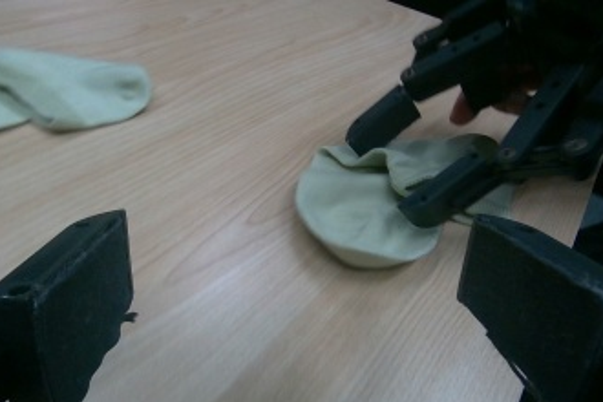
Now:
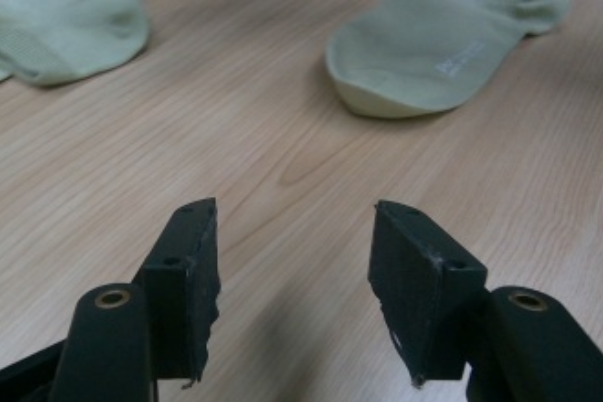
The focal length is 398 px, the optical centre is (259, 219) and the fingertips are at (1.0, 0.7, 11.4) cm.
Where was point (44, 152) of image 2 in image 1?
[48, 182]
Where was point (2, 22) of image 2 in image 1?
[29, 79]
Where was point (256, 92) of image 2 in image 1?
[236, 150]
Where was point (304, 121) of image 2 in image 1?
[274, 176]
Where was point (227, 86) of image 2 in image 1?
[212, 144]
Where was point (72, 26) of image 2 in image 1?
[86, 87]
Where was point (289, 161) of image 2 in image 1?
[257, 206]
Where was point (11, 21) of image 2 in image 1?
[37, 79]
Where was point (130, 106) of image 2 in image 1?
[127, 152]
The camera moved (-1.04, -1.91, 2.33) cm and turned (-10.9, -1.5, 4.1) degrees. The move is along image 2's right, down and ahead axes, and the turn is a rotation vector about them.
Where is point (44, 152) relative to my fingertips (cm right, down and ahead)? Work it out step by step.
Match in image 1: (48, 182)
Lens distortion: small
Corrected for the turn = (48, 182) rotated by (10.9, 1.5, -4.1) degrees = (50, 120)
Parallax in y = 120 - 152 = -32 px
Pixels from centre = 120 - 219 = -99 px
Depth = (focal length * move down - pixels from centre * move ahead) / parallax = (398 * (-1.91) - (-99) * 2.33) / (-32) = (-760.18 - (-230.67)) / (-32) = -529.51 / (-32) = 16.5 cm
Right of the camera = (x - centre x) * depth / focal length = (44 - 259) * 16.5 / 398 = -8.9 cm
Down from the camera = (y - centre y) * depth / focal length = (152 - 219) * 16.5 / 398 = -2.8 cm
Offset = (right, down, depth) - fingertips = (-8.9, -2.8, 16.5) - (1.0, 0.7, 11.4) = (-9.9, -3.5, 5.1) cm
Between the fingers? no
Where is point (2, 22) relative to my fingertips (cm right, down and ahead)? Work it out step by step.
Match in image 1: (29, 79)
Lens distortion: small
Corrected for the turn = (29, 79) rotated by (10.9, 1.5, -4.1) degrees = (11, 8)
Parallax in y = 8 - 22 = -14 px
Pixels from centre = 8 - 219 = -211 px
Depth = (focal length * move down - pixels from centre * move ahead) / parallax = (398 * (-1.91) - (-211) * 2.33) / (-14) = (-760.18 - (-491.63)) / (-14) = -268.55 / (-14) = 19.2 cm
Right of the camera: about -12.6 cm
Down from the camera: about -9.7 cm
Offset = (right, down, depth) - fingertips = (-12.6, -9.7, 19.2) - (1.0, 0.7, 11.4) = (-13.6, -10.4, 7.8) cm
Between the fingers? no
